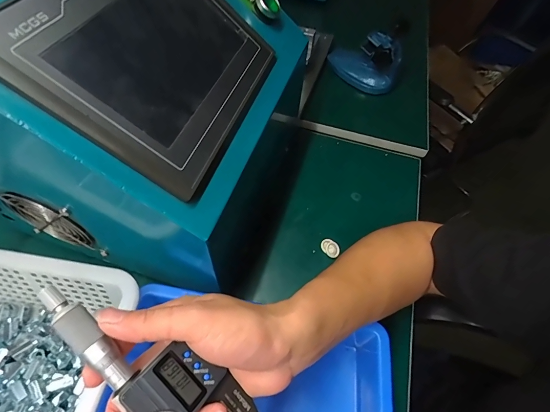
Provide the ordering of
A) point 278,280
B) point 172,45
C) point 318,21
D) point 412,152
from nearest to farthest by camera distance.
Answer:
point 172,45, point 278,280, point 412,152, point 318,21

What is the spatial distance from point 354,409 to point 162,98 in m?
0.332

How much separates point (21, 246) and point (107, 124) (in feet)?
0.978

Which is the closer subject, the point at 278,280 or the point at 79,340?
the point at 79,340

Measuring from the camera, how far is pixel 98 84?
19.7cm

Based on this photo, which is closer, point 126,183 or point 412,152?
point 126,183

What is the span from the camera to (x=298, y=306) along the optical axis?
8.34 inches

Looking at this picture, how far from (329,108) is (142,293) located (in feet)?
1.903

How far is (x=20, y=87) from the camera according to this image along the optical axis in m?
0.170

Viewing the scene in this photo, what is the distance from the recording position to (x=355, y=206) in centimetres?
44.5

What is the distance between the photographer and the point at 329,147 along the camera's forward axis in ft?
1.650

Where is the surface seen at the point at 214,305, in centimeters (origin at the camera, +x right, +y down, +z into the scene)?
(-3.8, 6.2, 18.9)

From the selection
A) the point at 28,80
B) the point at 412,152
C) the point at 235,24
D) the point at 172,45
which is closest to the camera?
the point at 28,80

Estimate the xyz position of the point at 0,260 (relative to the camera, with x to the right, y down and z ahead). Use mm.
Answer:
(-254, 51, 283)

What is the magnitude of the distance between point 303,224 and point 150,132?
265mm

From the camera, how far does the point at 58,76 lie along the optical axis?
183 mm

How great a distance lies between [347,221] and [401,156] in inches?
6.71

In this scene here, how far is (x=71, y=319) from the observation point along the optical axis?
0.181 m

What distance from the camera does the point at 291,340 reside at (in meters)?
0.195

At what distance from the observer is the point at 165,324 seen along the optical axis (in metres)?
0.178

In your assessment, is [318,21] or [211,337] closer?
[211,337]

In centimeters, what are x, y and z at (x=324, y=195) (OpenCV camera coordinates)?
(7.3, -1.6, 45.5)

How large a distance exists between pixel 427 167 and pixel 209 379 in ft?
3.238
